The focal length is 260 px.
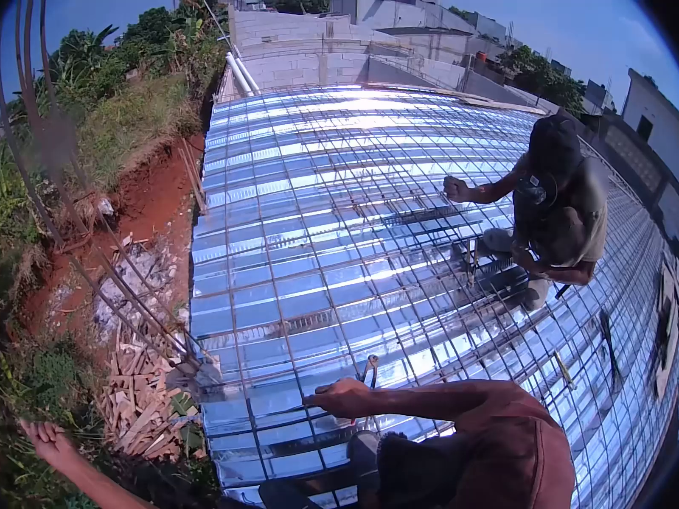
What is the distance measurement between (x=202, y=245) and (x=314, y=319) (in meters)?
0.539

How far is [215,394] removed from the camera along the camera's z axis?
2.066 ft

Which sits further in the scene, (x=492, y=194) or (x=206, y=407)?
(x=492, y=194)

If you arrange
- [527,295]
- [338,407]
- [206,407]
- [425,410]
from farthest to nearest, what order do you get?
[527,295] → [206,407] → [338,407] → [425,410]

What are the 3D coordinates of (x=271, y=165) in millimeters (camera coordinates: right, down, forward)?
(-353, -467, 1282)

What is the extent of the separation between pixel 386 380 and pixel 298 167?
106.7 centimetres

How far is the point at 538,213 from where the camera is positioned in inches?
29.50

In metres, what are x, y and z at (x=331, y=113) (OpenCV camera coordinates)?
(-0.048, -1.089, 1.817)

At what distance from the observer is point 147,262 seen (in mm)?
7826

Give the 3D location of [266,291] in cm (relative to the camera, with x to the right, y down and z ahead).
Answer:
(-23.6, 12.1, 82.4)

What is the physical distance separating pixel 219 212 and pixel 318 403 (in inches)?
39.77

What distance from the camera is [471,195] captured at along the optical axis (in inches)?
32.28

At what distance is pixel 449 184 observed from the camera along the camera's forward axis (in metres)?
0.809

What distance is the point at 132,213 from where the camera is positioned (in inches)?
293.16

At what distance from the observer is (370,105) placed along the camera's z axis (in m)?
1.986

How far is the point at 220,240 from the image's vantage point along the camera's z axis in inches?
37.29

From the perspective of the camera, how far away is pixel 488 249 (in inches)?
39.08

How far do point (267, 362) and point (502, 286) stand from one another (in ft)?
3.181

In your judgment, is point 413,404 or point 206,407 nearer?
point 413,404

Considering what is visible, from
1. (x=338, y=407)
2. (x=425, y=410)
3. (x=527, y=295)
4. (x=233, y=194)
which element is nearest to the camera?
(x=425, y=410)

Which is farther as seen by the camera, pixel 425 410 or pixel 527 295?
pixel 527 295

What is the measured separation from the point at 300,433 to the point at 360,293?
19.62 inches

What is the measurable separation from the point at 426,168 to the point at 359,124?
0.632m
